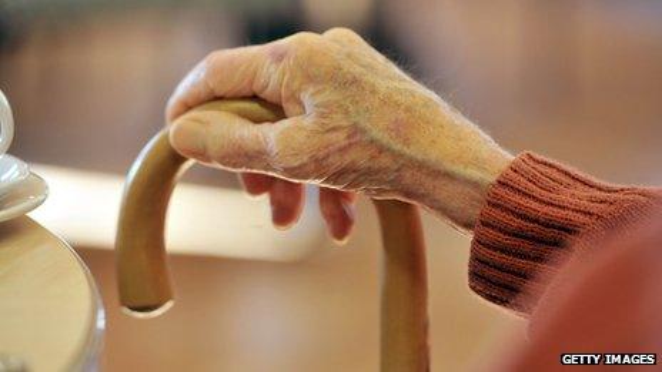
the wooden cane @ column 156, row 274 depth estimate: 58 cm
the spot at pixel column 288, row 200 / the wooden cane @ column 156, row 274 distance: 10 cm
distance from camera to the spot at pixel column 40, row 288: 48 cm
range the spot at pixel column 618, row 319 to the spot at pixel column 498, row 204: 22 cm
